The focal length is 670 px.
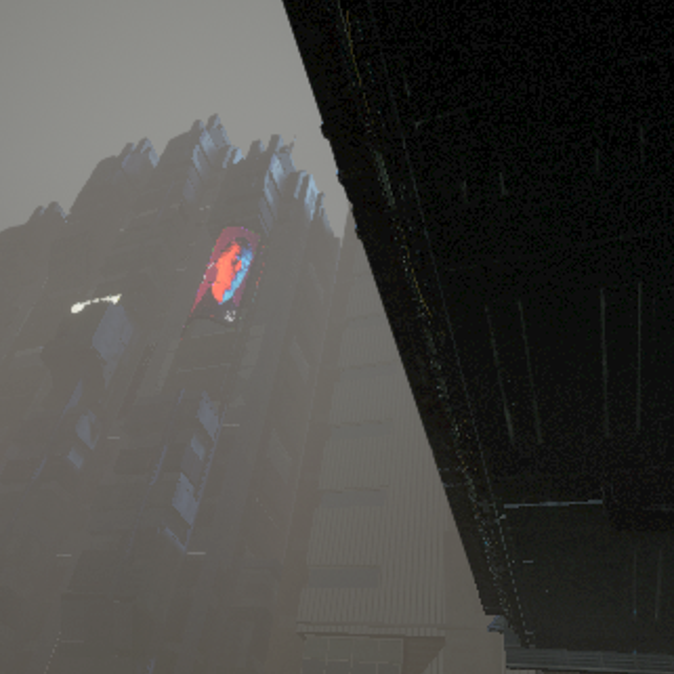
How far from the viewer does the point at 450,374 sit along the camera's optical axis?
30.5 ft

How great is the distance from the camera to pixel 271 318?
2500 inches

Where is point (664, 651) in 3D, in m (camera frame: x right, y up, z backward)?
(6.71, -6.60, -14.28)

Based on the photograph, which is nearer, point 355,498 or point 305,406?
point 355,498

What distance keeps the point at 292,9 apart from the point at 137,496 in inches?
1751

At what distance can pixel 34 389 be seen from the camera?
66591 mm

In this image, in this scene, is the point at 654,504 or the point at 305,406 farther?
the point at 305,406

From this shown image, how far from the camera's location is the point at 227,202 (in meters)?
73.7

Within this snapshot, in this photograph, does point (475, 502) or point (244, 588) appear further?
point (244, 588)

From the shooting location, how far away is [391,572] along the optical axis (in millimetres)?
40918

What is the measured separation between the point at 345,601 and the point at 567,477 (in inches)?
1300

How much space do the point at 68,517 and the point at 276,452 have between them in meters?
18.7

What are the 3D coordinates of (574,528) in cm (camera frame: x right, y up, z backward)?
(387, -324, -1150)

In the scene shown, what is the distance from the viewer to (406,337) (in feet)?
32.8

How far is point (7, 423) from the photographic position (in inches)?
2517

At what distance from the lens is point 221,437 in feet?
177

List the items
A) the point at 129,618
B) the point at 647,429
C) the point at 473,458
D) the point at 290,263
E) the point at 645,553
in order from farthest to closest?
the point at 290,263
the point at 129,618
the point at 645,553
the point at 473,458
the point at 647,429

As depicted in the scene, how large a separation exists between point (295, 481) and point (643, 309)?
178 feet

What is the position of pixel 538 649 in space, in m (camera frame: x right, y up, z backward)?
(4.47, -7.08, -15.08)

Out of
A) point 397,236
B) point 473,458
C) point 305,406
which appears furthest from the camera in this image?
point 305,406

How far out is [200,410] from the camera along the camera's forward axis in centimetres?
5165

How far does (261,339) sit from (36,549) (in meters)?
26.6

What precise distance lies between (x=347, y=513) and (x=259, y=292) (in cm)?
2825
